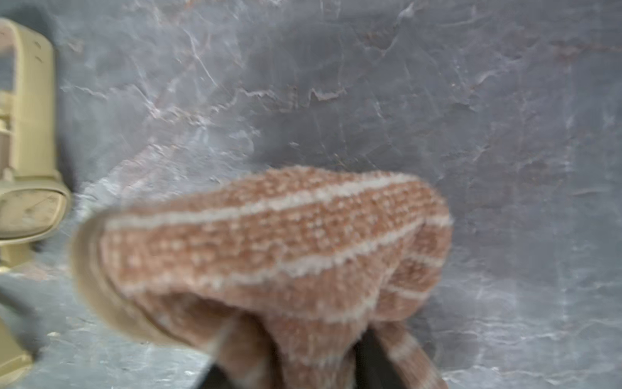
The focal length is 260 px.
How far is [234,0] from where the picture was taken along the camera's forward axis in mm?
110

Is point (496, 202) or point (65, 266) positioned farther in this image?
point (65, 266)

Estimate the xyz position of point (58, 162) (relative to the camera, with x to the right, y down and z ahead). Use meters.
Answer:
(-0.142, -0.017, 0.138)

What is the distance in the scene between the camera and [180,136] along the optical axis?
0.125 metres

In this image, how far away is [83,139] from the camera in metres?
0.134

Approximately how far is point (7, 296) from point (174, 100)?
17.1 centimetres

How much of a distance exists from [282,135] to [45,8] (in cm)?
14.0

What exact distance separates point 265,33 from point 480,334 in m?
0.155

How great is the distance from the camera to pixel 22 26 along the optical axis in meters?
0.126

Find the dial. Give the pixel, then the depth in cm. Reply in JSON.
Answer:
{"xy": [24, 212], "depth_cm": 13.3}

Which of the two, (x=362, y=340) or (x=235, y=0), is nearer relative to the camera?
(x=362, y=340)

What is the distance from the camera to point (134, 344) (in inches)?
5.92

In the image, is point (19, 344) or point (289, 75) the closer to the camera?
point (289, 75)

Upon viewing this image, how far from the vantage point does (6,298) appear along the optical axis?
162 mm

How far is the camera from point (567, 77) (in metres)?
0.098

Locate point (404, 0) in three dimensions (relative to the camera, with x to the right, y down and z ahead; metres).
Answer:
(0.037, -0.071, 0.101)

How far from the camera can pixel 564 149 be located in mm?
102

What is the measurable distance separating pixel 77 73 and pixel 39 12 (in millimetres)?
36
